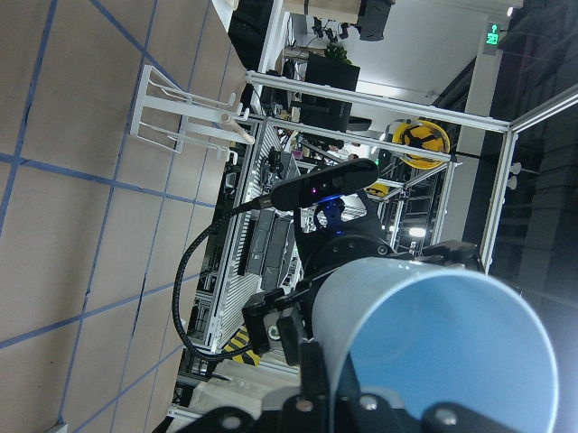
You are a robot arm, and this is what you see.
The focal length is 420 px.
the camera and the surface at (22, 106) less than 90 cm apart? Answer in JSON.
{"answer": true}
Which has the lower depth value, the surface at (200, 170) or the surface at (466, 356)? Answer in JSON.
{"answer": "surface at (466, 356)"}
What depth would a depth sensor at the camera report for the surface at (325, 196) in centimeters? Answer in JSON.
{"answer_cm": 32.2}
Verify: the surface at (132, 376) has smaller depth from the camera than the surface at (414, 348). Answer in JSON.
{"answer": false}
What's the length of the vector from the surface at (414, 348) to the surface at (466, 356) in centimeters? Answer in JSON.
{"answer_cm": 2.9}
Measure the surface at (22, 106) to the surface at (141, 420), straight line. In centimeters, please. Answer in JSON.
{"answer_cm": 97.1}
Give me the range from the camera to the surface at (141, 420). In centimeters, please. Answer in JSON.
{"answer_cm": 116.1}
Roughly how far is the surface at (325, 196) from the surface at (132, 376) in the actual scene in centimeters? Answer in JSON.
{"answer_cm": 91.7}
